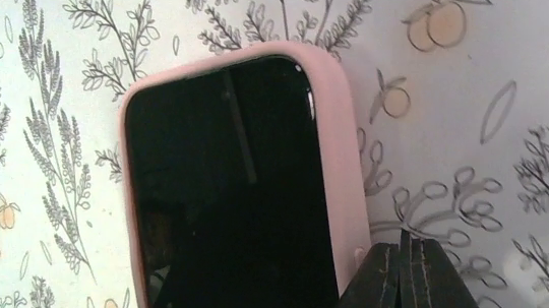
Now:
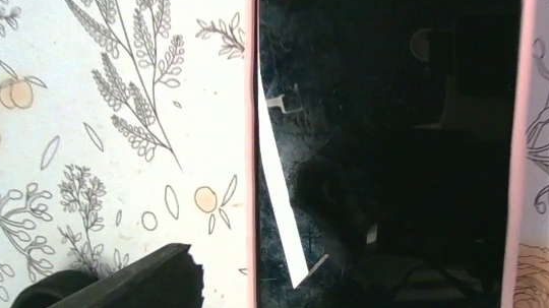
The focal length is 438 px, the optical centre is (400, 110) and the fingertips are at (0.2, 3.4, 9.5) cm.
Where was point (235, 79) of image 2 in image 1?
[120, 201]
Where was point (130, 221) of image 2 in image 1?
out of view
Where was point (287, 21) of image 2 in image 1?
[145, 149]
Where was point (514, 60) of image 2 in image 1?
[320, 172]
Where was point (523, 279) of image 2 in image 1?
out of view
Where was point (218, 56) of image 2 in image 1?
[109, 180]
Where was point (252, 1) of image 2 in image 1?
[123, 134]
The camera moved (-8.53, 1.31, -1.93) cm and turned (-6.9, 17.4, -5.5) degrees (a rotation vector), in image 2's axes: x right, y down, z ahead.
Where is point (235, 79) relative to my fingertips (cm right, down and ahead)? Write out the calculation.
Match in image 1: (120, 201)
Lens distortion: small
With the camera's turn undone = (120, 201) rotated by (6.9, -17.4, 5.5) degrees = (-122, 124)
Parallax in x = -122 - 235 = -357 px
Pixels from centre = -122 - 400 = -522 px
Depth = (focal length * move right - pixels from centre * move ahead) / parallax = (438 * (-8.53) - (-522) * (-1.93)) / (-357) = (-3736.14 - 1007.46) / (-357) = -4743.6 / (-357) = 13.3 cm
Right of the camera = (x - centre x) * depth / focal length = (235 - 400) * 13.3 / 438 = -5.0 cm
Down from the camera = (y - centre y) * depth / focal length = (79 - 110) * 13.3 / 438 = -0.9 cm
From the fingertips = (right, down, depth) - fingertips = (-5.0, -0.9, 13.3) - (0.2, 3.4, 9.5) = (-5.2, -4.3, 3.8) cm
Between the fingers? no
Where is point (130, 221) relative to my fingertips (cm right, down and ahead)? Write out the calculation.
Match in image 1: out of view, so can't triangulate
Depth by eye: about 14.4 cm
Right of the camera = (x - centre x) * depth / focal length = (130 - 400) * 14.4 / 438 = -8.9 cm
Down from the camera = (y - centre y) * depth / focal length = (221 - 110) * 14.4 / 438 = 3.6 cm
From the fingertips = (right, down, depth) - fingertips = (-8.9, 3.6, 14.4) - (0.2, 3.4, 9.5) = (-9.1, 0.2, 4.9) cm
Between the fingers? no
